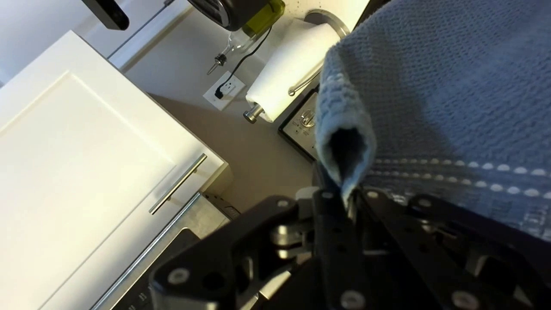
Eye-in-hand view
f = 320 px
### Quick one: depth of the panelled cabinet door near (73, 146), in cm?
Approximately 65.0cm.

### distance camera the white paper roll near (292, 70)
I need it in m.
0.806m.

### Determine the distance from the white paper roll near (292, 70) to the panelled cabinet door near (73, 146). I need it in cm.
About 52.4cm, straight-line.

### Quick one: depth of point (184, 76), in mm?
It's roughly 1022mm from the lens.

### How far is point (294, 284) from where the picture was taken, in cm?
About 8.5cm.

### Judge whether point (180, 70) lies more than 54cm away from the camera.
yes

